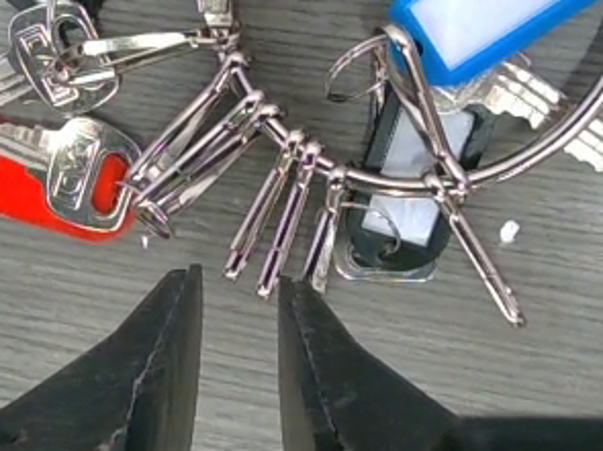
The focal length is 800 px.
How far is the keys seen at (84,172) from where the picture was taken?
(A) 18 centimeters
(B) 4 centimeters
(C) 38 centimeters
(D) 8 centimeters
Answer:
A
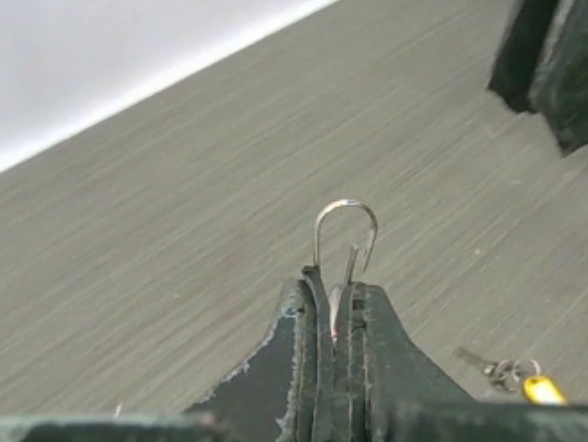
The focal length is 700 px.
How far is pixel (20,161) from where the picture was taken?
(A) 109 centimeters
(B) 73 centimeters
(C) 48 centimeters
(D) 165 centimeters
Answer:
B
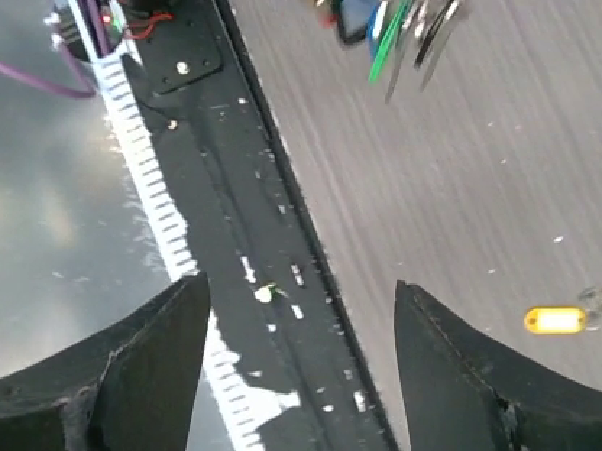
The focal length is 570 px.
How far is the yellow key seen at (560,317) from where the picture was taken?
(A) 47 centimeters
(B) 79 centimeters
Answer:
A
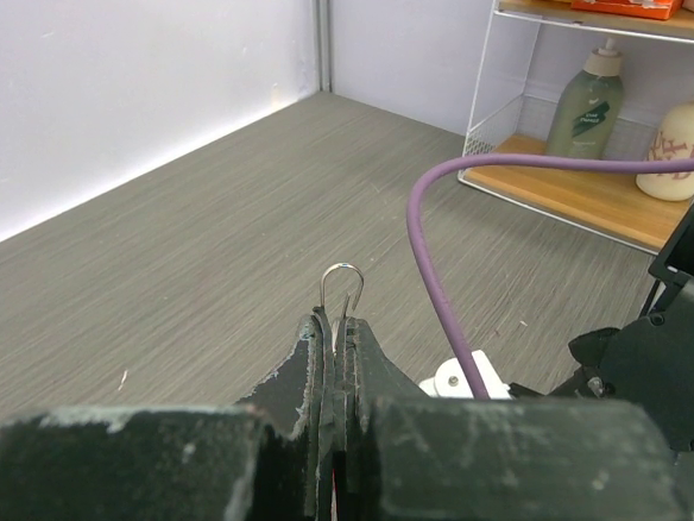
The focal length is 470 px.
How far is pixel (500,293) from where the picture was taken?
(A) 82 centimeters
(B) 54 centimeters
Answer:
B
